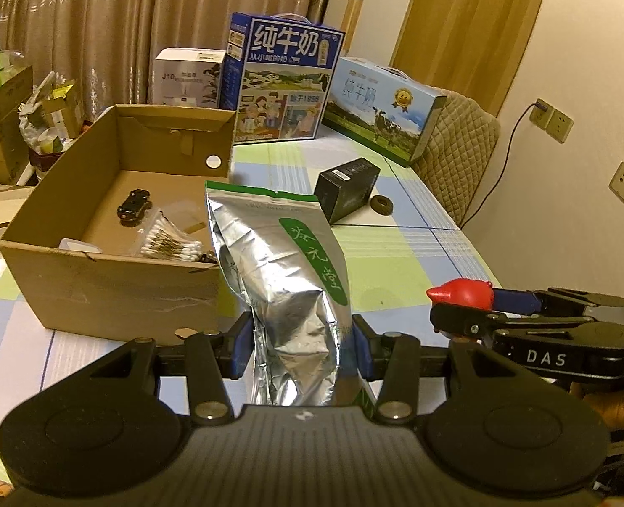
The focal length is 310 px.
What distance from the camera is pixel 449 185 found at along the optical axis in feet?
3.415

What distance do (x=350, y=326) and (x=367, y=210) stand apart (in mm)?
457

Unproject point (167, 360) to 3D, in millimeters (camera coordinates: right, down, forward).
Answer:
(-46, 35, 89)

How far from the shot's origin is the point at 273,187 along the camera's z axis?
0.551 m

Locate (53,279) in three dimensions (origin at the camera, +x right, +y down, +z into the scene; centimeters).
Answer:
(-22.2, 2.5, 20.1)

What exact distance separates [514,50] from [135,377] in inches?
49.52

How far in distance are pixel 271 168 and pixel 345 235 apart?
0.212 metres

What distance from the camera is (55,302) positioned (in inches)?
8.70

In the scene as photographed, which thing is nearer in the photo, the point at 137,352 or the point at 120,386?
the point at 120,386

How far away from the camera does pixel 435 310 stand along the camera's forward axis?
19.6cm

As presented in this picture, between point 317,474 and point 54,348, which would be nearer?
point 317,474

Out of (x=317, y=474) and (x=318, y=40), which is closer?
(x=317, y=474)

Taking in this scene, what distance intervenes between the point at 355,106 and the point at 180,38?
3.694 feet

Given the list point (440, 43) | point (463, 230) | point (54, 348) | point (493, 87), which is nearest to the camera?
point (54, 348)

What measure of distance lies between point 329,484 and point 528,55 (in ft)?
4.198

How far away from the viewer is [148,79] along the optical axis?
126.7cm

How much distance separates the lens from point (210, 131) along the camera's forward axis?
0.460 metres

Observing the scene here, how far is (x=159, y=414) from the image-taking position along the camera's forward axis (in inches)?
2.14

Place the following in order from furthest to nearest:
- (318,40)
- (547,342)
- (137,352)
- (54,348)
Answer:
(318,40) → (54,348) → (547,342) → (137,352)

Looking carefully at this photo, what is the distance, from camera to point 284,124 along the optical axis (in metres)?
0.657

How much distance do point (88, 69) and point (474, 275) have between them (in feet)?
6.119

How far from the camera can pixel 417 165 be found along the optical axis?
0.928 m

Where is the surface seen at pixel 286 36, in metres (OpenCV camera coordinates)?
(-0.047, -0.416, 0.498)
